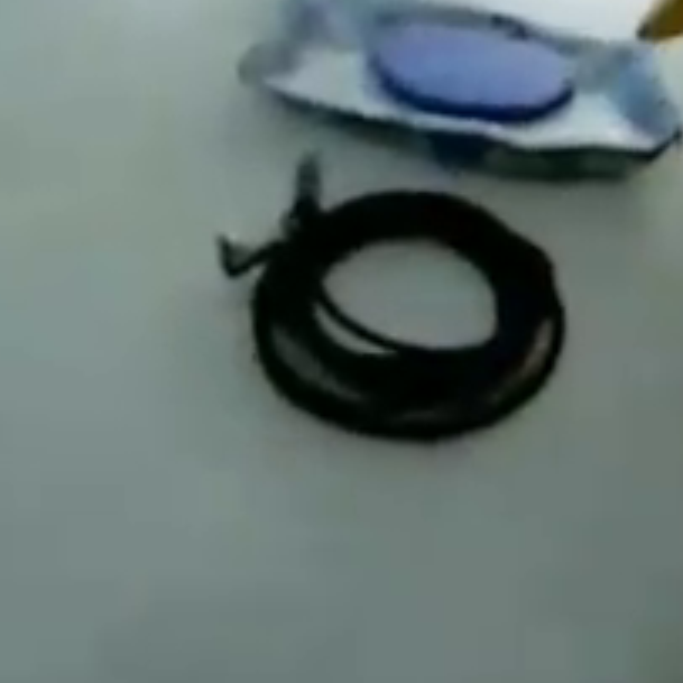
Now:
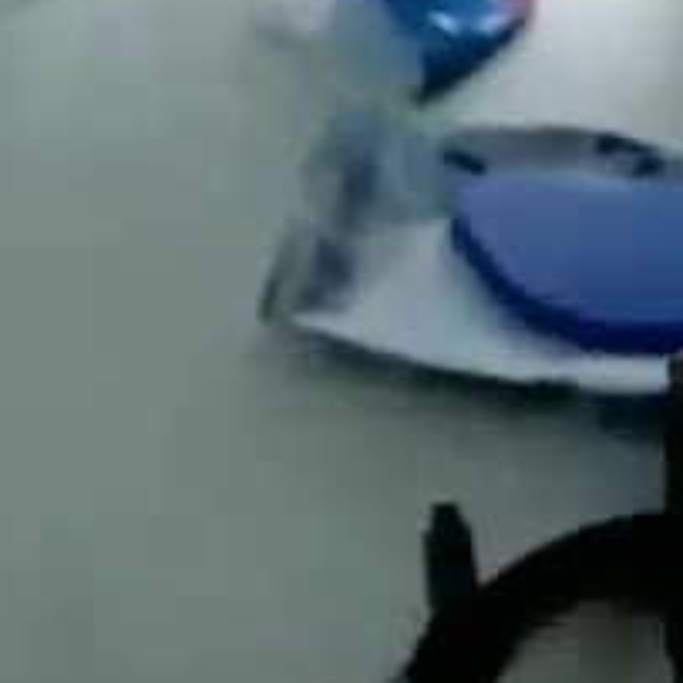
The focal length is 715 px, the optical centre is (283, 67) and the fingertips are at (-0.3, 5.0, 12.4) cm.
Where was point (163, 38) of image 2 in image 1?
out of view
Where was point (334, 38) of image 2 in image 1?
out of view
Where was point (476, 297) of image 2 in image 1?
[374, 85]
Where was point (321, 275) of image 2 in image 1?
[279, 62]
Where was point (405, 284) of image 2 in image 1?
[333, 75]
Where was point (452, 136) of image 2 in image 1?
[387, 7]
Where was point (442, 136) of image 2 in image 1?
[380, 6]
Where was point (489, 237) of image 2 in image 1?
[389, 56]
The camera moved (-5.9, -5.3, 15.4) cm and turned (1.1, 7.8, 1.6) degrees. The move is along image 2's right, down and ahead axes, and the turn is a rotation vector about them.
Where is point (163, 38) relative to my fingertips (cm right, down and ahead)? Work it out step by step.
In image 1: out of view, so can't triangulate
Estimated depth ≈ 32.5 cm
Right of the camera = (x - centre x) * depth / focal length = (163 - 283) * 32.5 / 715 = -5.5 cm
Down from the camera = (y - centre y) * depth / focal length = (38 - 67) * 32.5 / 715 = -1.3 cm
From the fingertips = (right, down, depth) - fingertips = (-5.5, -1.3, 32.5) - (-0.3, 5.0, 12.4) = (-5.2, -6.3, 20.1) cm
If I closed now, would that point be between the fingertips? no
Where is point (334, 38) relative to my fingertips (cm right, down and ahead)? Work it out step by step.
In image 1: out of view, so can't triangulate
Estimated depth ≈ 31.5 cm
Right of the camera = (x - centre x) * depth / focal length = (334 - 283) * 31.5 / 715 = 2.2 cm
Down from the camera = (y - centre y) * depth / focal length = (38 - 67) * 31.5 / 715 = -1.3 cm
From the fingertips = (right, down, depth) - fingertips = (2.2, -1.3, 31.5) - (-0.3, 5.0, 12.4) = (2.5, -6.3, 19.1) cm
If I closed now, would that point be between the fingertips? no
